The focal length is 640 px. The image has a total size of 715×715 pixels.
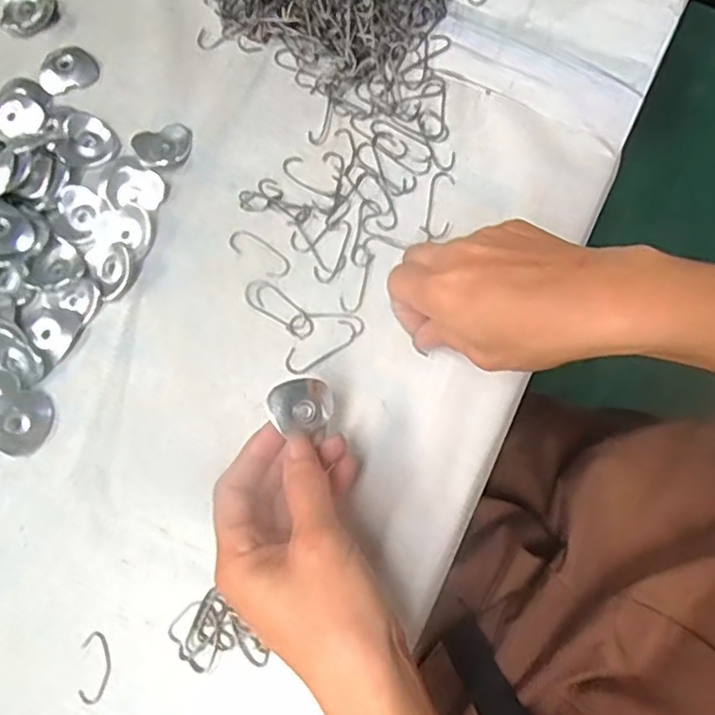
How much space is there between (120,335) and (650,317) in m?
0.280

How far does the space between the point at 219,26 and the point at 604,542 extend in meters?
0.414

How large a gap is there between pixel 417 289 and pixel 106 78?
27.4cm

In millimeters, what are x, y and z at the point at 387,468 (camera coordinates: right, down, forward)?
(16, 60, 348)

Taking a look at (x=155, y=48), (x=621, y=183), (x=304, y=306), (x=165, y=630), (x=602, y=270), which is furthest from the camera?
(x=621, y=183)

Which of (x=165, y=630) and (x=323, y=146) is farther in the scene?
(x=323, y=146)

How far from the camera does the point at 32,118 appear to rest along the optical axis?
0.409m

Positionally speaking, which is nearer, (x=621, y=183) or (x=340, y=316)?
(x=340, y=316)

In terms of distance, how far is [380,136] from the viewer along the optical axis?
40.4 cm

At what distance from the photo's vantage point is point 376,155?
401 mm

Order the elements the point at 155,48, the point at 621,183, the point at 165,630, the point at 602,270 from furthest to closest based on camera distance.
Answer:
the point at 621,183 > the point at 155,48 > the point at 165,630 > the point at 602,270

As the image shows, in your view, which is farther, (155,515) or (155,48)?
(155,48)

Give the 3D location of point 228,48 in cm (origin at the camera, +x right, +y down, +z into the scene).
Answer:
(-8.6, -20.5, 42.5)

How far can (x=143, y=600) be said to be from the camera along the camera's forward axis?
0.339 metres

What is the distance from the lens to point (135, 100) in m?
0.420

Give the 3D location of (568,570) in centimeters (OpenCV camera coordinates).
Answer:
(12.8, 13.0, 39.0)

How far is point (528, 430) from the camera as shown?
511mm

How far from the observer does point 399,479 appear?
34.5 cm

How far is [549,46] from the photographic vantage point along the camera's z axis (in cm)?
41.6

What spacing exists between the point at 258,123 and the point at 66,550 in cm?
27.8

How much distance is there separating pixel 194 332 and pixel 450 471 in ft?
0.546

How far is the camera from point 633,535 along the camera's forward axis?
38.9cm

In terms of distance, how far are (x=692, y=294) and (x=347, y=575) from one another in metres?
0.179
